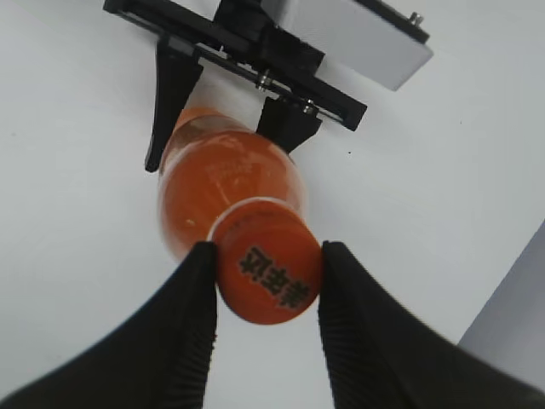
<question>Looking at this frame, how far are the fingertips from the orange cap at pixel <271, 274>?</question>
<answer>About 0.5 in.</answer>
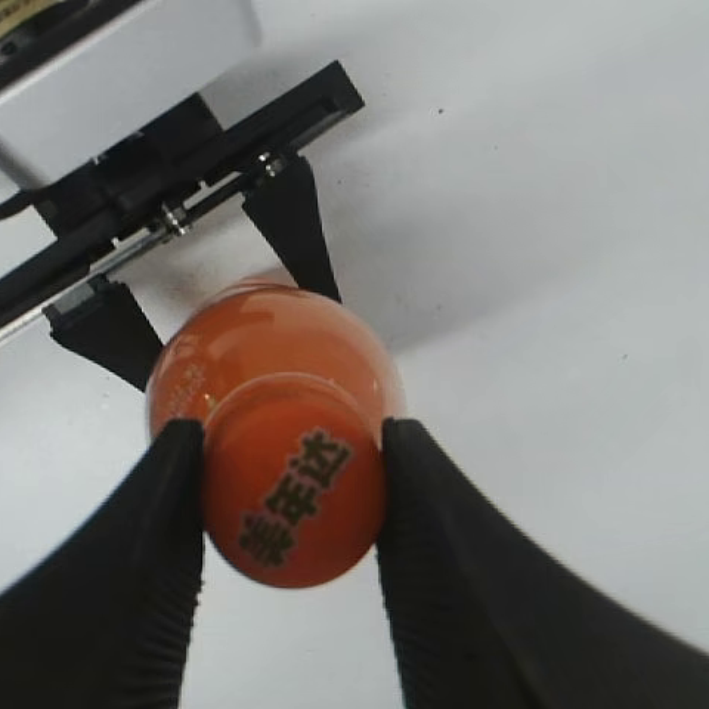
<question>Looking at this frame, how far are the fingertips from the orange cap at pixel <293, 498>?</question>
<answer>About 0.7 in.</answer>
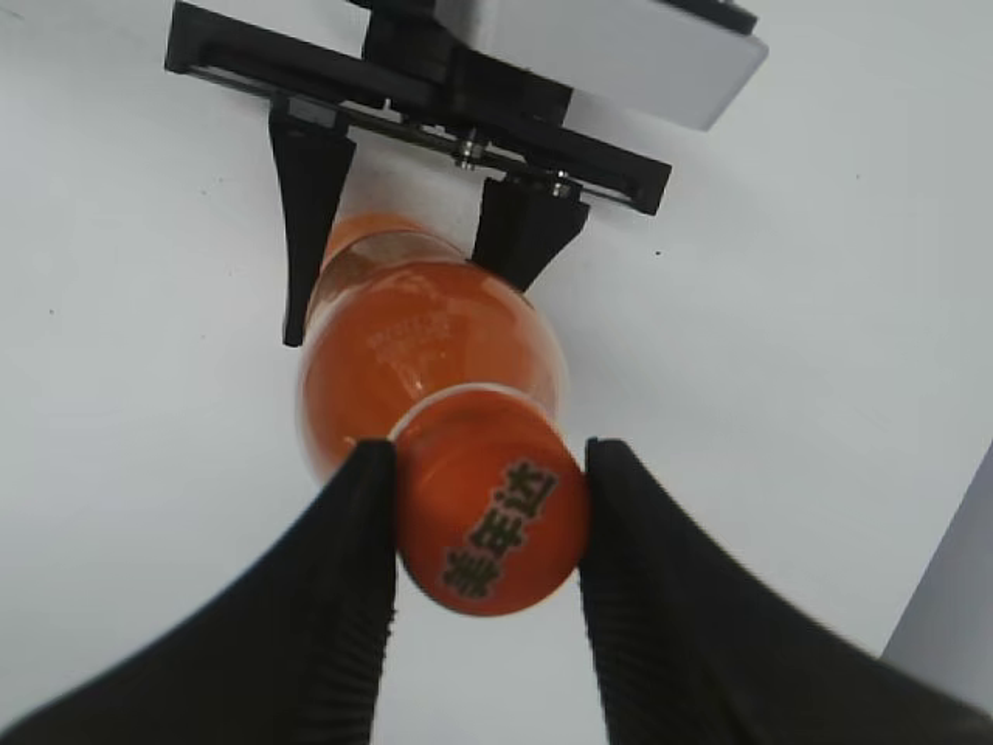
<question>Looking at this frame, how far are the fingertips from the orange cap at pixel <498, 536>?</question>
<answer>About 0.7 in.</answer>
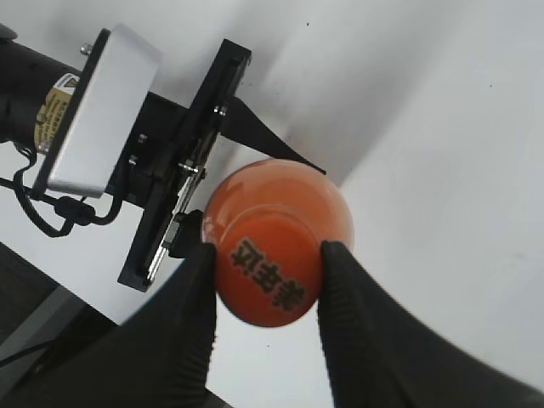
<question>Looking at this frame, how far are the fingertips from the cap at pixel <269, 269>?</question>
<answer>About 0.6 in.</answer>
